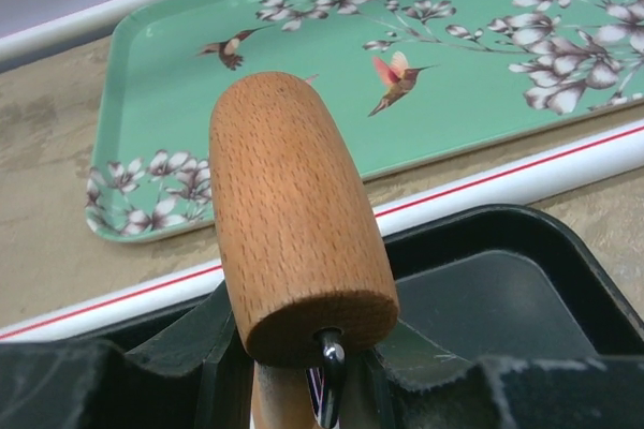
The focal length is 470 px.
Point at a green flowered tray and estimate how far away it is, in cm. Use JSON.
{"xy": [463, 41], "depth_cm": 35.9}
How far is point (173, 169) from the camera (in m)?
0.35
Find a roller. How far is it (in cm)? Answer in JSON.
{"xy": [305, 263], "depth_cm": 7.6}
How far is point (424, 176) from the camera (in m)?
0.30
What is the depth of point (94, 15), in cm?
49.5
